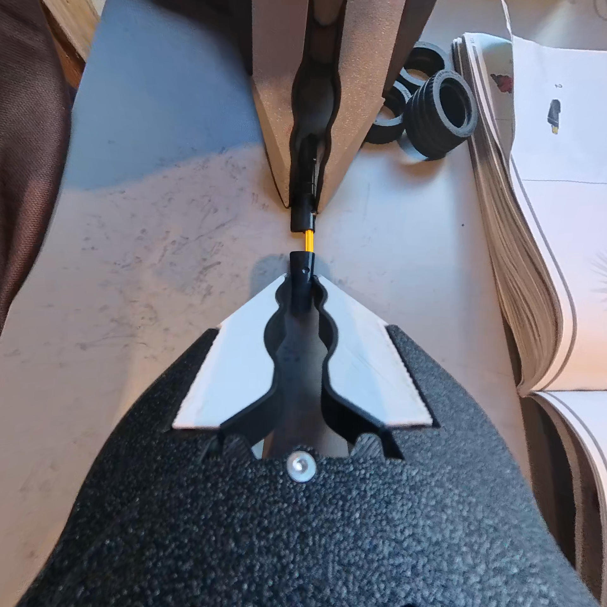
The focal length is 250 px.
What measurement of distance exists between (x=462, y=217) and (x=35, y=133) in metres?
0.27

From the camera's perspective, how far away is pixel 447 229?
169 millimetres

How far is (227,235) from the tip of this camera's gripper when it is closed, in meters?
0.06

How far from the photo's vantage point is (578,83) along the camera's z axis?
0.19 m

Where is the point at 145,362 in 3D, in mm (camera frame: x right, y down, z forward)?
(-86, 32, 139)

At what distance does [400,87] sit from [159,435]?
0.772 ft

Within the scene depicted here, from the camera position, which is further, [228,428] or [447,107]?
[447,107]

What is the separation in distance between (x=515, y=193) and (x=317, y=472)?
0.18 metres

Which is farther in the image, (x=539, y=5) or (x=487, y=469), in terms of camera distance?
(x=539, y=5)

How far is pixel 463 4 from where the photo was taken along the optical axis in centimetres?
21.6

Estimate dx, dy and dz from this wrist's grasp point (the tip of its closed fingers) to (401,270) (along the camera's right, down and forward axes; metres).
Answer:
(0.062, -0.007, 0.008)

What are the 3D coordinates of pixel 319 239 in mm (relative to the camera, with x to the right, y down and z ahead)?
(10, -40, 162)

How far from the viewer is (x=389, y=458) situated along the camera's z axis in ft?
0.20

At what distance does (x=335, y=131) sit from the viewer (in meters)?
0.13

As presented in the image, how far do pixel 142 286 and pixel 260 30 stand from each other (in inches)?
5.49

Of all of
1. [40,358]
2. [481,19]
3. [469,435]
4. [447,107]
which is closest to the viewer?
[469,435]

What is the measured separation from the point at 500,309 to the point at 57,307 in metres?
0.26

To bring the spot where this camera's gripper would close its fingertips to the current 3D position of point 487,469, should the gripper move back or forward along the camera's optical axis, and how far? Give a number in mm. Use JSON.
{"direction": "back", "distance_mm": 98}

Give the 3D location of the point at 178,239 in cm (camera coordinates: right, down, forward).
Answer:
(-7.7, -3.9, 15.6)

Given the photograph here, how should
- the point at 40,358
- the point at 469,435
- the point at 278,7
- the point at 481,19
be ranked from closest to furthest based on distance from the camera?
the point at 469,435
the point at 278,7
the point at 40,358
the point at 481,19

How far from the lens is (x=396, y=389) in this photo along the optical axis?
0.238ft

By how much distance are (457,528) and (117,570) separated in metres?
0.06

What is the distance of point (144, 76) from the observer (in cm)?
18.1

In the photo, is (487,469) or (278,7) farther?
(278,7)

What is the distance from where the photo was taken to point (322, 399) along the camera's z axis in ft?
0.26

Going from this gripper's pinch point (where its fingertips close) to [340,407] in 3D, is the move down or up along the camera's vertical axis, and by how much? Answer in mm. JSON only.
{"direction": "down", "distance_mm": 42}

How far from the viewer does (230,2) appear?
0.11 metres
